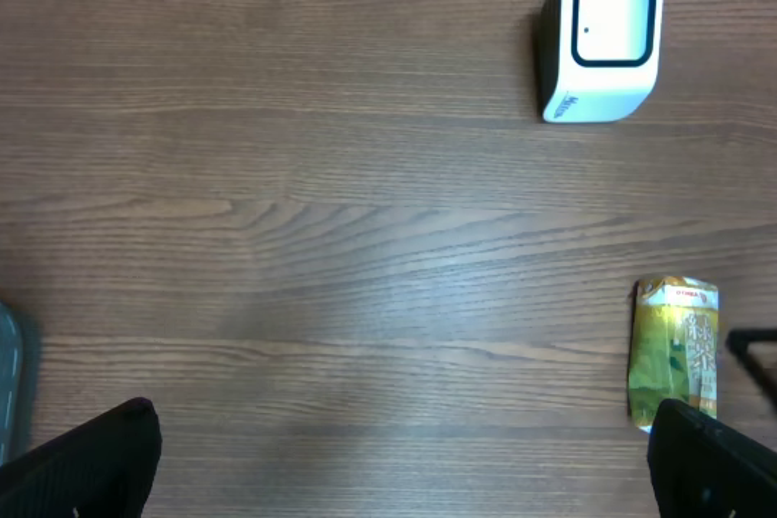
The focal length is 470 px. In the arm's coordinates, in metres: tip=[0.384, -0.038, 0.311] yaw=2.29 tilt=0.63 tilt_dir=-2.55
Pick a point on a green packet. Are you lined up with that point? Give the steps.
Green packet: pixel (674, 337)
Spot straight below the gripper: (362, 359)
Error right in the picture ≈ 0.264 m
Error up in the picture ≈ 0.019 m
Picture right, in the arm's axes = (cos(yaw), sin(yaw)) = (cos(2.29), sin(2.29)) = (-0.659, 0.752)
Picture up, in the arm's axes = (-sin(yaw), cos(yaw)) = (-0.752, -0.659)
Move = error right × picture right + error up × picture up = 0.264 × (-0.659, 0.752) + 0.019 × (-0.752, -0.659) = (-0.188, 0.186) m
New position = tip + move = (0.384, -0.038) + (-0.188, 0.186) = (0.196, 0.148) m
Distance to move = √((-0.188)² + 0.186²) = 0.264 m
Lined up (within 0.02 m)? 0.264 ≥ 0.02, so no
